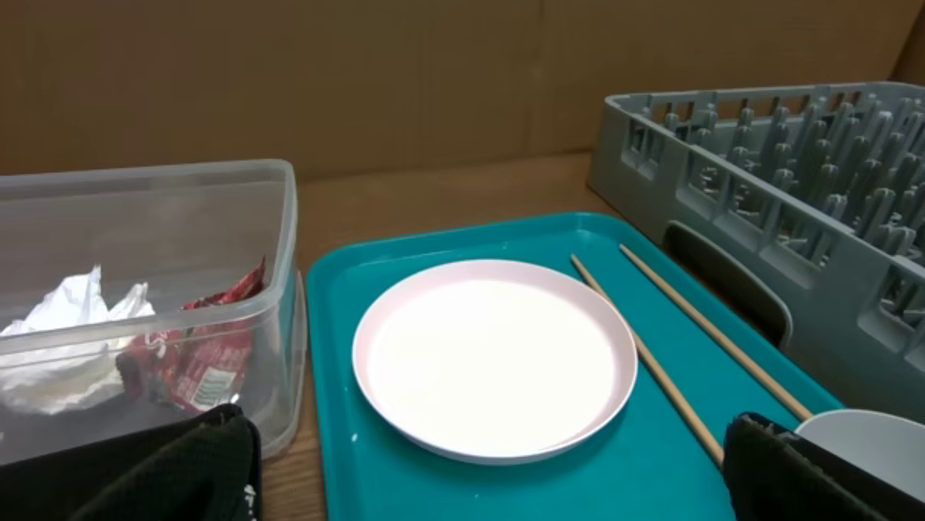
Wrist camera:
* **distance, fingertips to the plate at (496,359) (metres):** 0.247
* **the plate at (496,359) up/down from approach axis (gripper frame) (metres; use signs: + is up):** -0.141
